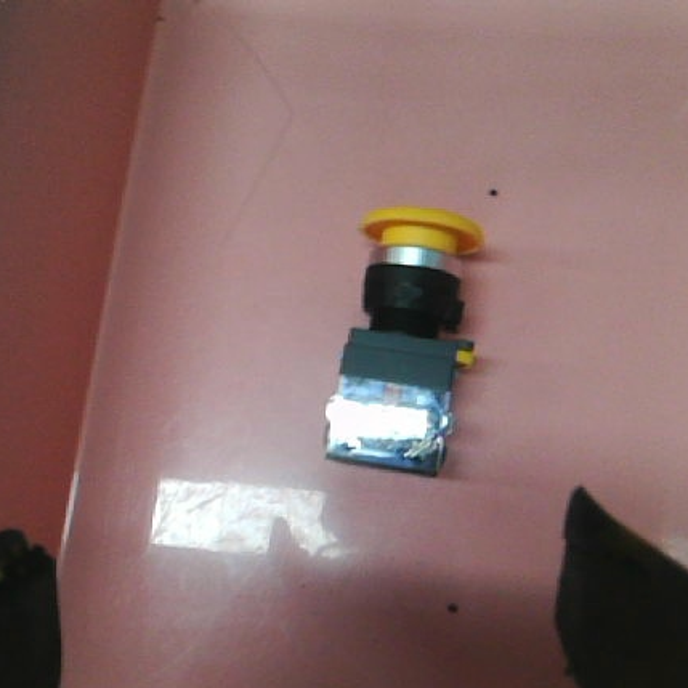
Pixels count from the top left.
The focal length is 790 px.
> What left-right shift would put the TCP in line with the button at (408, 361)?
right: 3.2 centimetres
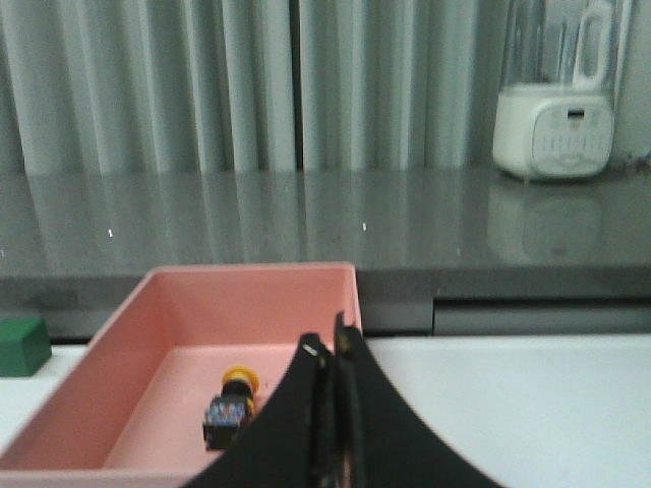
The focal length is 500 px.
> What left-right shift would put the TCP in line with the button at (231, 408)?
left: 8.7 centimetres
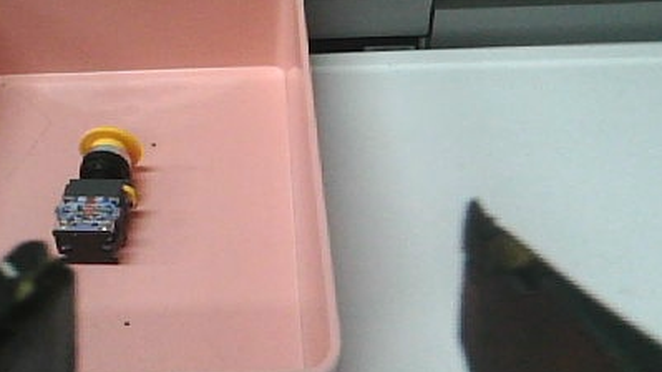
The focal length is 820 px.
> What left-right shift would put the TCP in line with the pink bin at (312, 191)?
right: 2.6 centimetres
